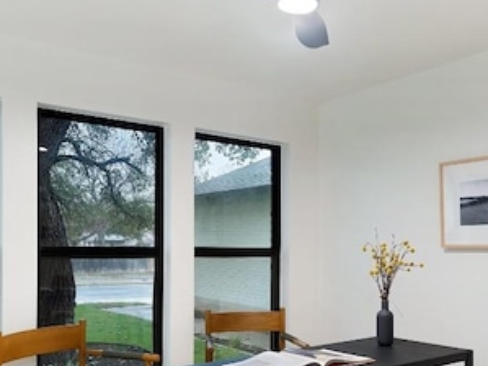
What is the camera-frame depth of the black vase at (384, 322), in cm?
267.2
